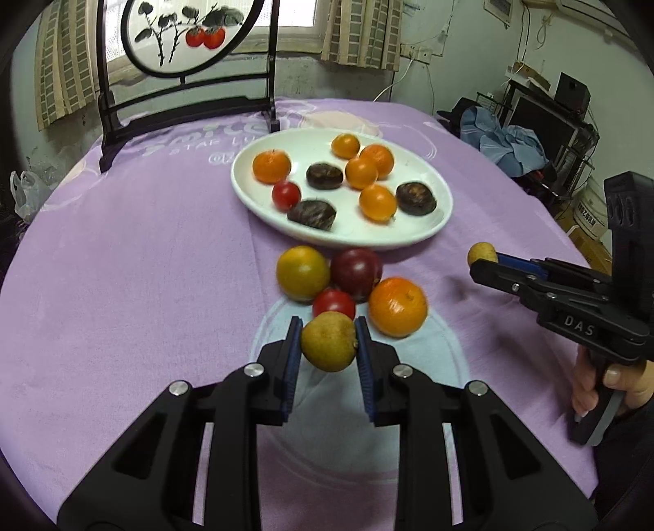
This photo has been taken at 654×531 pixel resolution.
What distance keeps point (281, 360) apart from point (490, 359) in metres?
0.18

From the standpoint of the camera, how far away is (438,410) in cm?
5.6

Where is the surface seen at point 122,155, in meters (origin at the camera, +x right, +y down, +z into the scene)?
(-0.394, -0.202, 0.334)

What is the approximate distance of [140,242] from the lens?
20.1 centimetres

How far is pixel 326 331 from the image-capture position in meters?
0.11

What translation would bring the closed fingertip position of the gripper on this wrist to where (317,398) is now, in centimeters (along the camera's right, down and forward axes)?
(-0.6, 5.2, 0.9)

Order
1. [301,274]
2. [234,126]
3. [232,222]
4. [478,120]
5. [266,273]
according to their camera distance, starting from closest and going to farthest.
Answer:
1. [301,274]
2. [266,273]
3. [232,222]
4. [234,126]
5. [478,120]

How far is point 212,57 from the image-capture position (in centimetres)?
28.9

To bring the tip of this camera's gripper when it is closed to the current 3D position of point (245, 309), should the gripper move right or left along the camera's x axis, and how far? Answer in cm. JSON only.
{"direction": "left", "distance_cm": 5.9}

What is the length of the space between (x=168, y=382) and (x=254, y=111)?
472mm

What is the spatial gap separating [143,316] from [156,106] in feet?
3.42

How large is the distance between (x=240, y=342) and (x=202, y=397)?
0.309 ft

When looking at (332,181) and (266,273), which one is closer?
(266,273)

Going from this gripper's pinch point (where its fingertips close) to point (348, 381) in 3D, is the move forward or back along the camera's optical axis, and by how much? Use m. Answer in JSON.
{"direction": "forward", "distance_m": 0.019}

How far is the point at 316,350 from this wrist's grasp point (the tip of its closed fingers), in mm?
27

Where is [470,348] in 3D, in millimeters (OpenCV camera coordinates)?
(116, 72, 170)

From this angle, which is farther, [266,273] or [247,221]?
[247,221]

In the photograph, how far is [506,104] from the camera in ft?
3.27

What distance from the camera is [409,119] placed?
0.49 m

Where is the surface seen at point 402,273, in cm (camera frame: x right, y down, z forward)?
(6.7, 1.3, 21.5)

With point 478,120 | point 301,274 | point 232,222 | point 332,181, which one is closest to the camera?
point 301,274

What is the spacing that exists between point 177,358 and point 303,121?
45.0 cm

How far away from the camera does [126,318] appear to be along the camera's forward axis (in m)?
0.15

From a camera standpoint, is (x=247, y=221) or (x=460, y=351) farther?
(x=247, y=221)

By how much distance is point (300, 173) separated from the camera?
0.30 metres

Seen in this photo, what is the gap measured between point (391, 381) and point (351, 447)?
3.39 inches

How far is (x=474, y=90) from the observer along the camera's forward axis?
3.350 ft
